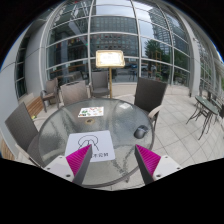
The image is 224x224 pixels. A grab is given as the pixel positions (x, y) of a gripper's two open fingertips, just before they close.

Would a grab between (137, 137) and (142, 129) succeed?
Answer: No

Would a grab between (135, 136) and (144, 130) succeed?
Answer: No

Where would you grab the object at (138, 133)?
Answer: [[135, 128], [147, 134]]

